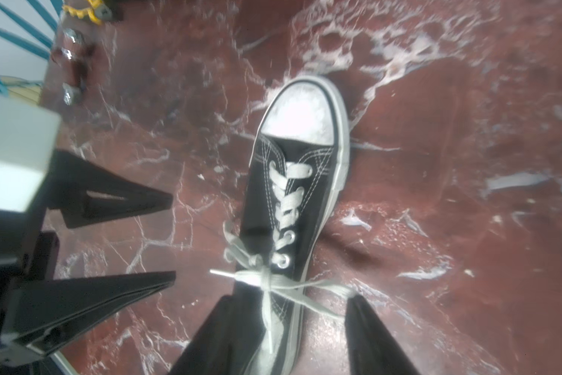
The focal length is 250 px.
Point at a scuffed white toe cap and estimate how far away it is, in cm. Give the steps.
Location: (297, 119)
Edges: (296, 140), (307, 81)
Apparent size = sqrt((307 - 296)^2 + (140 - 81)^2) = 60 px
Actual size ≈ 4.6 cm
Depth = focal length * actual size / apparent size = 250 * 4.6 / 60 = 19.2 cm
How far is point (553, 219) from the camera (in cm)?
16.4
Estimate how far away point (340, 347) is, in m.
0.21
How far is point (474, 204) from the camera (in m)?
0.18
